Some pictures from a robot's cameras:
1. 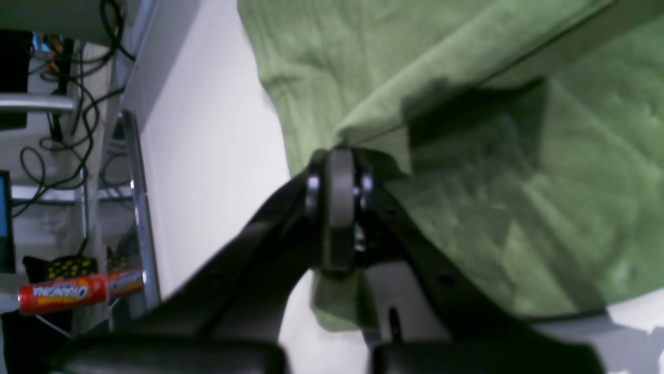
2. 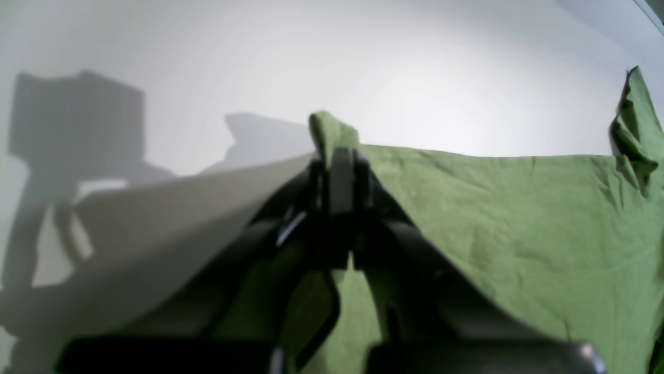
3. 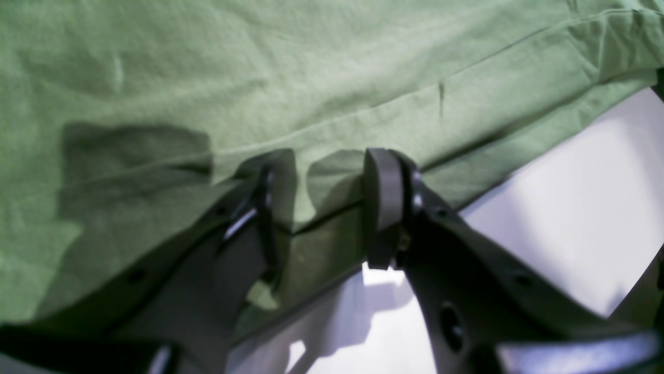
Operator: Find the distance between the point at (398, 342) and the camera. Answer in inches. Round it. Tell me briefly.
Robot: The point at (398, 342) sits 5 in from the camera.
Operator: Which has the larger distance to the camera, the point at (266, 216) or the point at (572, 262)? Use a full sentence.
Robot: Comparing how far the point at (266, 216) and the point at (572, 262) are from the camera, the farther is the point at (572, 262).
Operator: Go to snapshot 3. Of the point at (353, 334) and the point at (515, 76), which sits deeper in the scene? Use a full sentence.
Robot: Of the point at (353, 334) and the point at (515, 76), the one farther from the camera is the point at (515, 76).
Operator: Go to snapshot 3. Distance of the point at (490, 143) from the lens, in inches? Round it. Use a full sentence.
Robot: From where the picture was taken, the point at (490, 143) is about 6 in away.
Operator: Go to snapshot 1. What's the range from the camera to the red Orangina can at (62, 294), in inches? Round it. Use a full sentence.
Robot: Along the camera's viewing axis, the red Orangina can at (62, 294) is 19 in out.
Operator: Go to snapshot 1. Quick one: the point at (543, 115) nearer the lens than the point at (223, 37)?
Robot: yes
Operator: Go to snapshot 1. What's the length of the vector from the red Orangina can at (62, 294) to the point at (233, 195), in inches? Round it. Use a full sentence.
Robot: The segment joining the red Orangina can at (62, 294) and the point at (233, 195) has a length of 20 in.
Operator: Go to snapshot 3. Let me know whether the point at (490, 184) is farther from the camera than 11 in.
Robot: no
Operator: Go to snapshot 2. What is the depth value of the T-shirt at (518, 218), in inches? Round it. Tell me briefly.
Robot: The T-shirt at (518, 218) sits 9 in from the camera.
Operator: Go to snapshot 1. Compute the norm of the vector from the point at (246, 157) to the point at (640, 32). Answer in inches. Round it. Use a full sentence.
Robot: The actual distance between the point at (246, 157) and the point at (640, 32) is close to 8 in.
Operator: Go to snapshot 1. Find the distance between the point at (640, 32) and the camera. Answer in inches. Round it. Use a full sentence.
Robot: The point at (640, 32) has a depth from the camera of 3 in.
